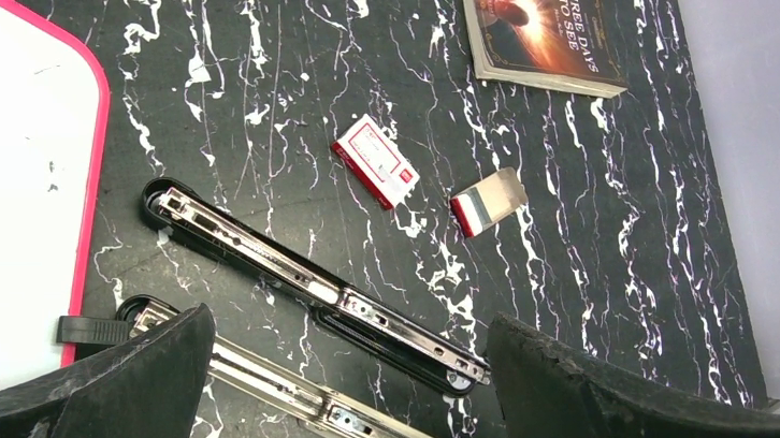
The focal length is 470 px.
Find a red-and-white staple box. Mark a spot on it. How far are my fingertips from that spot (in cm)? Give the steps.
Where the fingertips would meet: pixel (346, 317), depth ≈ 14.9 cm
Red-and-white staple box: pixel (376, 161), depth ≈ 36.5 cm
Ahead = object depth - fingertip depth = 36.5 - 14.9 = 21.6 cm
Right of the fingertips ≈ 2.0 cm
Down from the fingertips ≈ -9.7 cm
Total distance = √(ahead² + right² + down²) = √(21.6² + 2.0² + (-9.7)²) = 23.8 cm
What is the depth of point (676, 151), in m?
0.59
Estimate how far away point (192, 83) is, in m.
0.32
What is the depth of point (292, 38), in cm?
35.6
